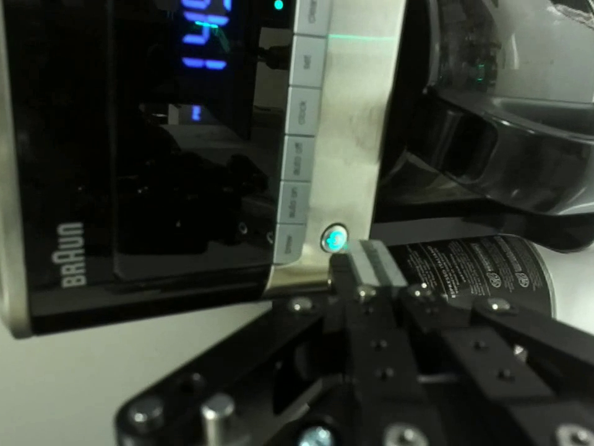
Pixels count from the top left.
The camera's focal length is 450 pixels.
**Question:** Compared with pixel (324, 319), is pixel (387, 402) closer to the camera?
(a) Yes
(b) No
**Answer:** a

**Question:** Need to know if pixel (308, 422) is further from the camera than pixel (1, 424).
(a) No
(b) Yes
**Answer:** a

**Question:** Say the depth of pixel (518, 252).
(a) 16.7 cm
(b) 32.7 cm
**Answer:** b

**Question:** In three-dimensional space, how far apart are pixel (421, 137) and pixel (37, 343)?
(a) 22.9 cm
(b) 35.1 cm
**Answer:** b

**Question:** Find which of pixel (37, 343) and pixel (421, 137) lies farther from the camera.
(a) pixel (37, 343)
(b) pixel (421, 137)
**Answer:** a

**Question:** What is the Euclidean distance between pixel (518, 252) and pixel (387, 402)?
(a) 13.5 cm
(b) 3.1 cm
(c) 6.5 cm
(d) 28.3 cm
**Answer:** d

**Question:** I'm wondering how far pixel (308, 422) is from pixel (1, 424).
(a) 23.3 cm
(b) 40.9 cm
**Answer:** b

